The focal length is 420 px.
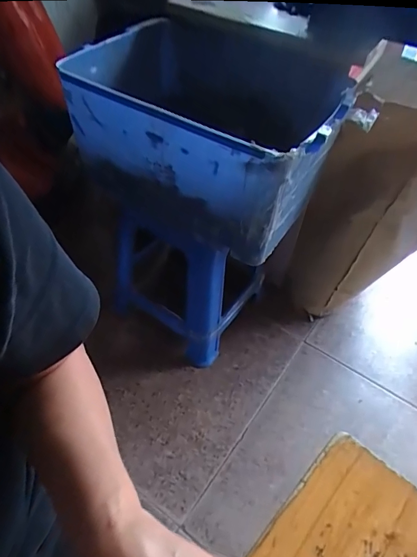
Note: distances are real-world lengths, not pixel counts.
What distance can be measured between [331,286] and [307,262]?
4.00 inches

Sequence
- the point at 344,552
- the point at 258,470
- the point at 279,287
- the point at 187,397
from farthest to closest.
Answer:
the point at 279,287 > the point at 187,397 > the point at 258,470 > the point at 344,552

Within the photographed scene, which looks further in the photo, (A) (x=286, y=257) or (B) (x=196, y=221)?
(A) (x=286, y=257)

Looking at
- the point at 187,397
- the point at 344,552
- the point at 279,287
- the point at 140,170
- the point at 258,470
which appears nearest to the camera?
the point at 344,552

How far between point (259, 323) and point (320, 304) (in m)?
0.20

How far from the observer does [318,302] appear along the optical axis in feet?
4.17

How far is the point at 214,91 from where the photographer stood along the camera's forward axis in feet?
3.00

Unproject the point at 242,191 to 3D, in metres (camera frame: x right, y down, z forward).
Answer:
(0.055, -0.144, 0.688)

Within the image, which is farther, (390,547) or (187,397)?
(187,397)

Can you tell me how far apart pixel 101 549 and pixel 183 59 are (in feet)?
2.94

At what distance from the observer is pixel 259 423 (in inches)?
43.27

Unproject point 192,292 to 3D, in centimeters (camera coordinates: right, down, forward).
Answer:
(-3.8, 3.4, 100.6)

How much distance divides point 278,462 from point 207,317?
1.285 ft

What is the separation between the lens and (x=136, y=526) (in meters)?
0.22

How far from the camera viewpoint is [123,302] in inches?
46.67

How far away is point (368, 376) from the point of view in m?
1.19

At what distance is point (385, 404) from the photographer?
1135 mm

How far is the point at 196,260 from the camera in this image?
0.92m

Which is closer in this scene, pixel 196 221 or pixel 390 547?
pixel 390 547

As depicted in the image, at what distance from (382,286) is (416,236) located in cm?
23.6

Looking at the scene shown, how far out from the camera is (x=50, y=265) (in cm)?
27.5

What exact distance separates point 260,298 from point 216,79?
2.179ft

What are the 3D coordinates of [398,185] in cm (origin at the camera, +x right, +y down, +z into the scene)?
(46.7, -22.8, 102.8)
